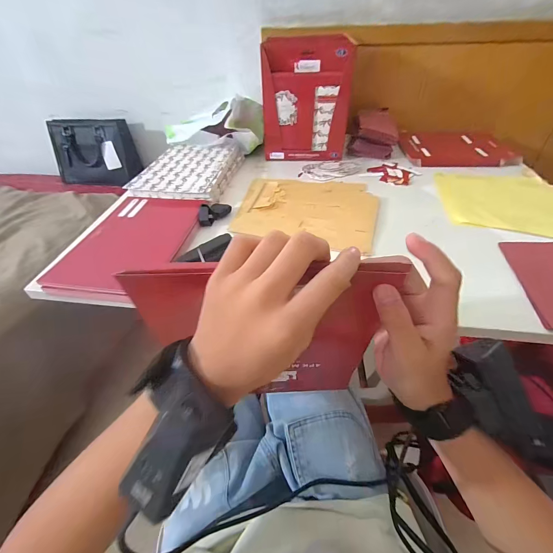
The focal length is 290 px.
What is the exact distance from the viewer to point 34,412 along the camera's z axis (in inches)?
23.94

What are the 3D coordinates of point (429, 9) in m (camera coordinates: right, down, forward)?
(0.406, -0.707, 0.763)

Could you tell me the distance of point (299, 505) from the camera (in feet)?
1.06

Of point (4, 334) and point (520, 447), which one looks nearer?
point (520, 447)

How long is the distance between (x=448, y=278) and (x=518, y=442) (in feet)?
1.68

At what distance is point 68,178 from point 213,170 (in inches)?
27.29

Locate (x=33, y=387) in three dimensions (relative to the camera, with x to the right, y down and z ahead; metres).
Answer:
(-0.512, 0.233, 0.607)

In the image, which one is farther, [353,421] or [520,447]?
[520,447]

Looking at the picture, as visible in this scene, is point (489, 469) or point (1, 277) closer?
point (489, 469)

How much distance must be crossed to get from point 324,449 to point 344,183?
0.52m

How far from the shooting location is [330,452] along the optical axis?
373 mm

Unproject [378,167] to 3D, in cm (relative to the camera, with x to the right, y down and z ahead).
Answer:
(25.1, -26.7, 70.8)

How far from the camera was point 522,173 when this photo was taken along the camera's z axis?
675mm

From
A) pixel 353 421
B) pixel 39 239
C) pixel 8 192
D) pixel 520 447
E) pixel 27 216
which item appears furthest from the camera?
pixel 8 192

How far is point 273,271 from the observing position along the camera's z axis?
15.6 cm

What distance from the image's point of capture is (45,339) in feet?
2.03

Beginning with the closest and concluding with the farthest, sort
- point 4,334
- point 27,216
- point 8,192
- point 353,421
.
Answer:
point 353,421
point 4,334
point 27,216
point 8,192

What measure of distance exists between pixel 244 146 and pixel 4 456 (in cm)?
84.2

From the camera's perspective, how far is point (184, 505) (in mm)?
344

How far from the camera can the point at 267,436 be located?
1.271ft

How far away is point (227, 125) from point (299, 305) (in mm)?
675

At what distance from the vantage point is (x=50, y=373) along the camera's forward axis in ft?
2.07

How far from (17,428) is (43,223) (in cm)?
48.4
